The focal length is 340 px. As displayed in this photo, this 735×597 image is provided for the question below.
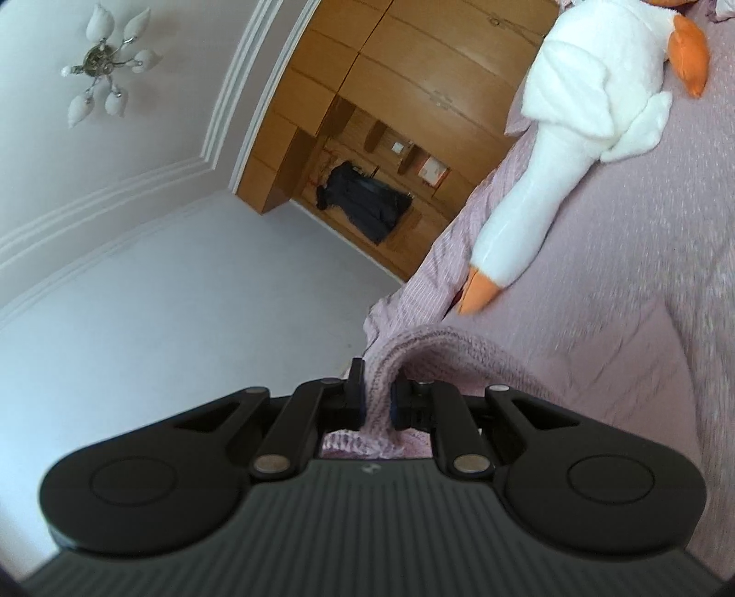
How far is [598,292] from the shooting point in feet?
1.13

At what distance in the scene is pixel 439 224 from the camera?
10.827 feet

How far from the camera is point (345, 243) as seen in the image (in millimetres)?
3736

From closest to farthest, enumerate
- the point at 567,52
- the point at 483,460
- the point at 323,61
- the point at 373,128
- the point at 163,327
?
the point at 483,460 → the point at 567,52 → the point at 163,327 → the point at 323,61 → the point at 373,128

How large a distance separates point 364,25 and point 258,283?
230.8 cm

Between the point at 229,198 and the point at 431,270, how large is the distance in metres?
2.99

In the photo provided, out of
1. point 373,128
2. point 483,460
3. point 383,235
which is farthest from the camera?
point 383,235

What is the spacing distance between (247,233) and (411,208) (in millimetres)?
1616

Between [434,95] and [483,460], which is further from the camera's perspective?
[434,95]

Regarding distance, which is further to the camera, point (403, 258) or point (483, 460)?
point (403, 258)

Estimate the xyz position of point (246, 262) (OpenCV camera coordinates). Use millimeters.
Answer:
(-1118, -201, 2883)

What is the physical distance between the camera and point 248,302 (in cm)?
262.5

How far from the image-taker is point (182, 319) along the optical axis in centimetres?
221.5

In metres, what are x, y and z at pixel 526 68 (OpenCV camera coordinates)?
(1.080, -1.530, 1.893)

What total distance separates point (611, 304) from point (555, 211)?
14.20 inches

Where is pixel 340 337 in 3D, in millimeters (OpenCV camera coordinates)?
(-281, 439, 2842)

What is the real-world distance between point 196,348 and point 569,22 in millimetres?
2536

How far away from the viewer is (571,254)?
47.5 centimetres

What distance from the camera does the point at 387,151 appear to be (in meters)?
3.13

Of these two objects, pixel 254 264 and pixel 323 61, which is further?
pixel 254 264

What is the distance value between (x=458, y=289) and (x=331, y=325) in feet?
6.73

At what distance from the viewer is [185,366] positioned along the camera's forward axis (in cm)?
201.5

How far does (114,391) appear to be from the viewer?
1608mm
